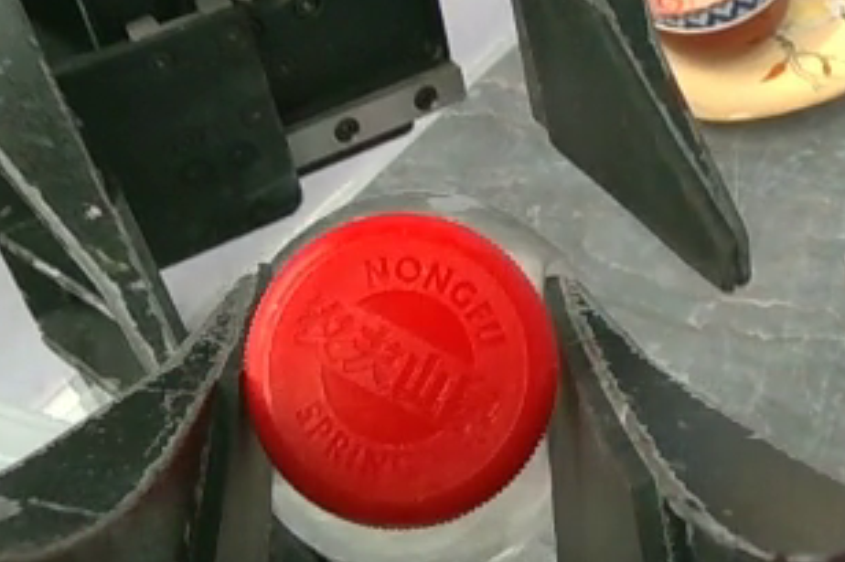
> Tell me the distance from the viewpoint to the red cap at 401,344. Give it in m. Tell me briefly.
Measured from the camera, the red cap at 401,344 is 0.106 metres away.
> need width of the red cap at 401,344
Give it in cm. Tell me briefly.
The breadth of the red cap at 401,344 is about 3.1 centimetres.
